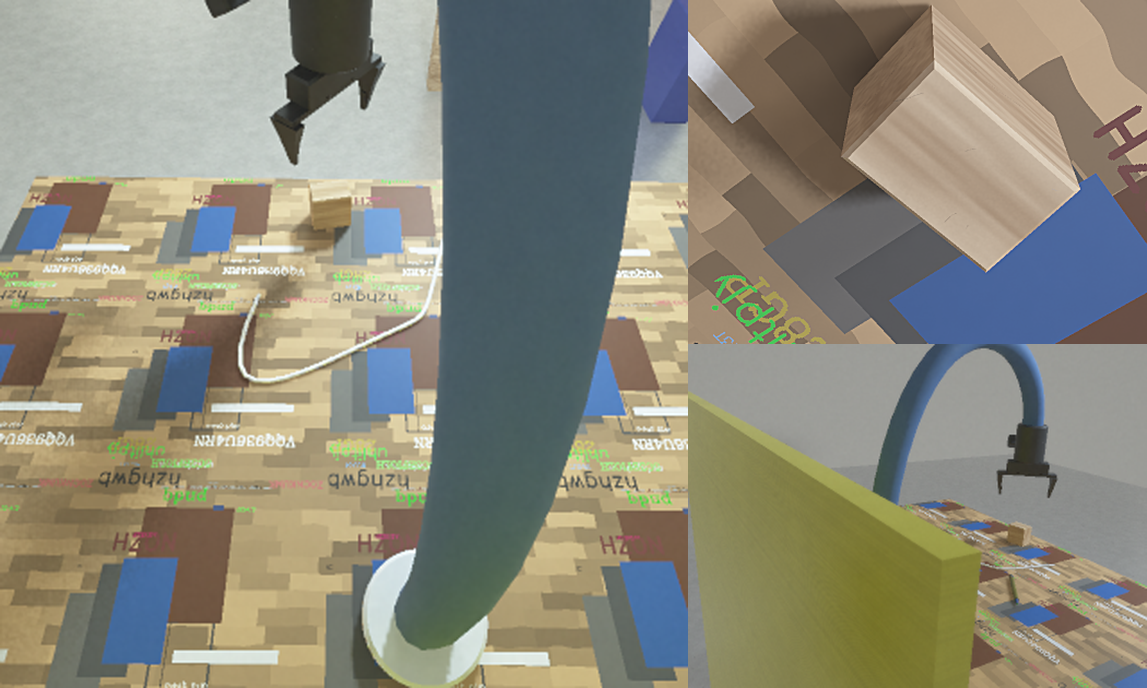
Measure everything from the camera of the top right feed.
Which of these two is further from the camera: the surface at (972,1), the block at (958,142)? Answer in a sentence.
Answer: Comparing how far the surface at (972,1) and the block at (958,142) are from the camera, the farther is the surface at (972,1).
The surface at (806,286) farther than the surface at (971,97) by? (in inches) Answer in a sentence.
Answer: From the viewpoint, the surface at (806,286) is farther than the surface at (971,97) by approximately 2.8 in.
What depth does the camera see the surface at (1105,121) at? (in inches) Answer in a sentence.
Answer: The range from the camera to the surface at (1105,121) is 8.9 in.
